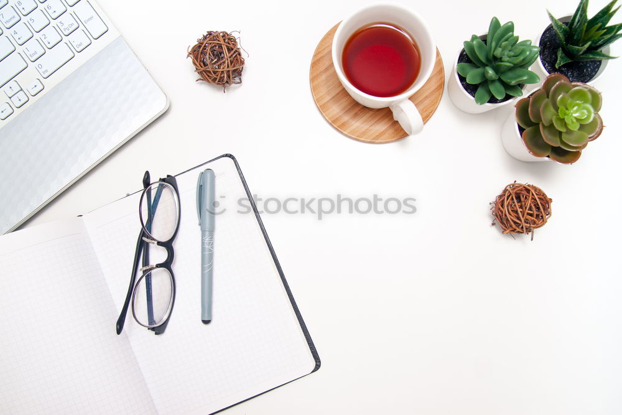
Q: Report the depth value at the eyeglasses at [161, 273].
1: 23 centimetres
2: 42 centimetres
A: 2
Q: How far is the white ceramic pot at [543, 71] from where the picture was taken?
1: 39 centimetres
2: 86 centimetres
A: 1
Q: Give me the range from the camera to pixel [283, 10].
1: 29 centimetres
2: 110 centimetres
3: 70 centimetres
4: 45 centimetres
A: 4
Q: the depth at the gray pen at [206, 238]?
1: 87 centimetres
2: 41 centimetres
A: 2
